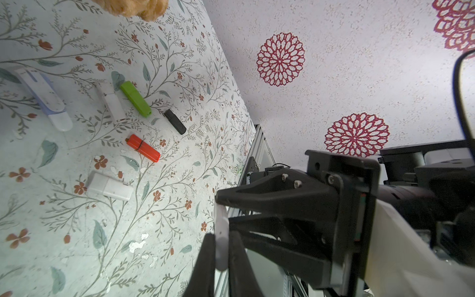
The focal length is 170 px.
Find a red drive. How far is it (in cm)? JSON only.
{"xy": [136, 142], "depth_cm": 26.4}
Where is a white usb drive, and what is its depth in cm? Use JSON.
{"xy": [106, 89], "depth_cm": 24.2}
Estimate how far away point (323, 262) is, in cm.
11.6
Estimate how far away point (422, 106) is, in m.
0.598
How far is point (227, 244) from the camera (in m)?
0.081
